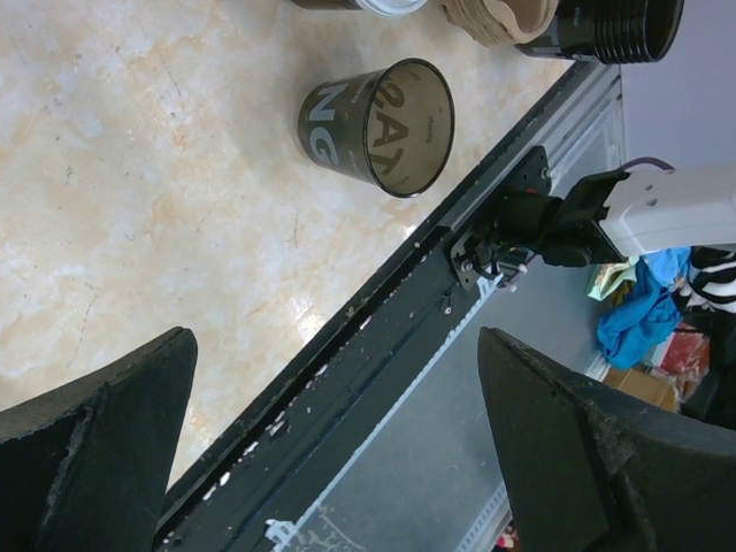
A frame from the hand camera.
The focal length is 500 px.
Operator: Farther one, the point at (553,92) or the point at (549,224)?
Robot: the point at (553,92)
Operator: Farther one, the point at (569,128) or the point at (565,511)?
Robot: the point at (569,128)
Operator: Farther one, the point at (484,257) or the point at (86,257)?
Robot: the point at (484,257)
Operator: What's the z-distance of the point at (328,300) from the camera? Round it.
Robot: 45 centimetres
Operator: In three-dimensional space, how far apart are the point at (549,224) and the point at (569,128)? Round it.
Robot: 22 centimetres
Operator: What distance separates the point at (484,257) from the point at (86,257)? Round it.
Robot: 42 centimetres
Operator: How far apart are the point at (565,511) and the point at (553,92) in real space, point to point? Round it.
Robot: 63 centimetres
